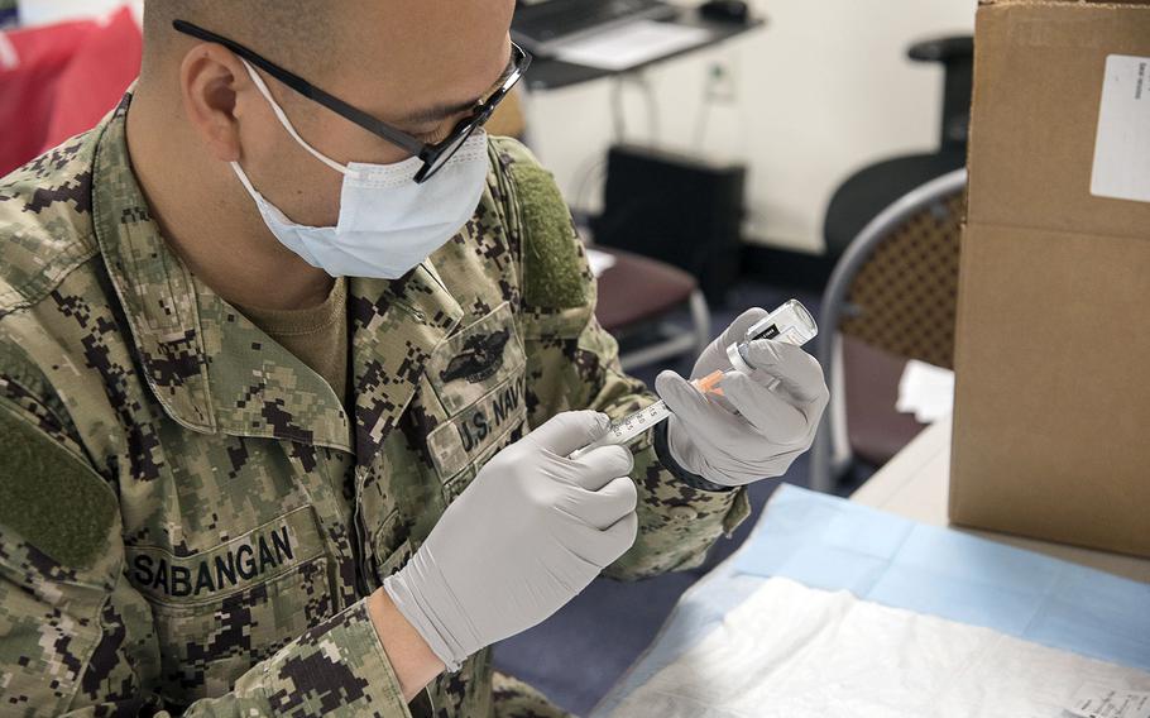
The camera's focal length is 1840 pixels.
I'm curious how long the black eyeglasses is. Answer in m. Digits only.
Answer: 0.153
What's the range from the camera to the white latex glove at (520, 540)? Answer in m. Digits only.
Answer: 0.835
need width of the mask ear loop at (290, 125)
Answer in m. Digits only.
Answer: 0.004
